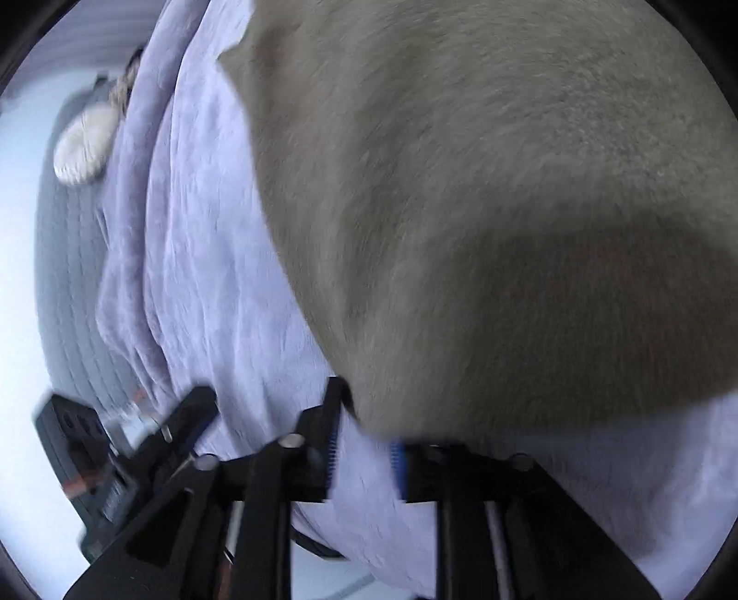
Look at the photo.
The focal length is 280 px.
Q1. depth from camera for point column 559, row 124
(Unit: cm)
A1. I'd say 3.7 cm.

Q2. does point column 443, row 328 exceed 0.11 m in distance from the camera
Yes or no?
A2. No.

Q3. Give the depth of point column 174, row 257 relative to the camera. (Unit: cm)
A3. Roughly 23.2 cm.

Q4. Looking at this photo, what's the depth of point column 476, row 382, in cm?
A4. Somewhere near 6.2 cm.

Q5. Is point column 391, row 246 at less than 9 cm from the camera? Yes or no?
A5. Yes.

